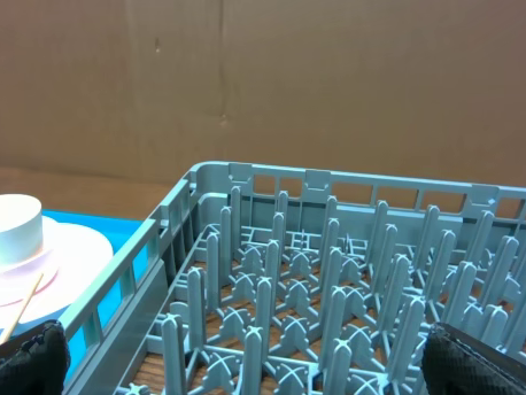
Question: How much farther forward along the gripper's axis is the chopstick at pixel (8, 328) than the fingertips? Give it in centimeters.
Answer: Something like 15.9 centimeters.

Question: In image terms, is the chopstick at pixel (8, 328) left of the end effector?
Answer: Yes.

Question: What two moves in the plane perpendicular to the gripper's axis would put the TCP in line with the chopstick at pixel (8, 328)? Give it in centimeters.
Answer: Go 19.3 centimeters to the left and 14.6 centimeters down.

